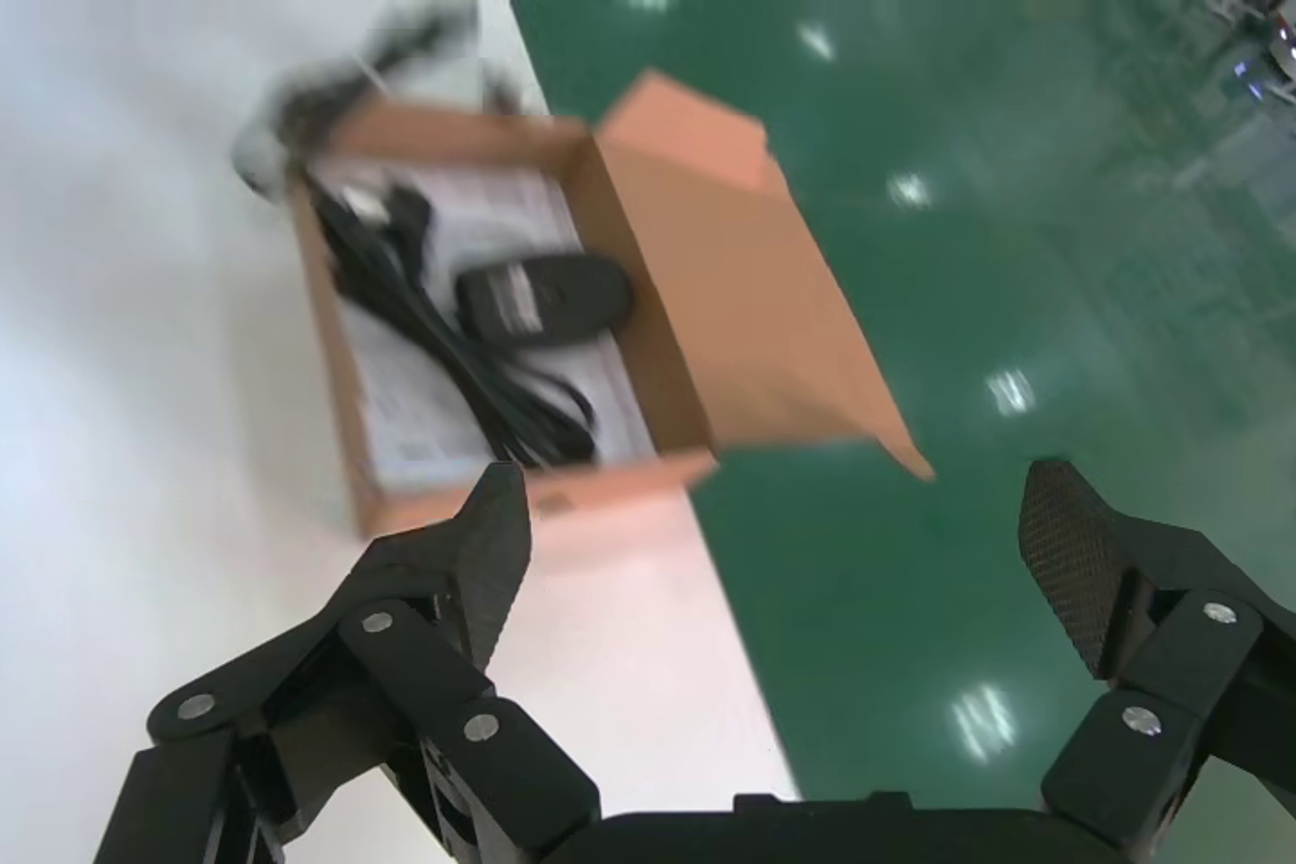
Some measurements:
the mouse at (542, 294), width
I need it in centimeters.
I'd say 5.1 centimeters.

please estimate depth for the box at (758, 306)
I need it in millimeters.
The camera is 502 millimeters from the box at (758, 306).

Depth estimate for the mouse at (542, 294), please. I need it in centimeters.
Around 42.1 centimeters.

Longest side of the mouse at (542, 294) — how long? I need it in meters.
It comes to about 0.096 meters.

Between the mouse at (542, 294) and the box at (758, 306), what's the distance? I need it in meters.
Roughly 0.144 meters.

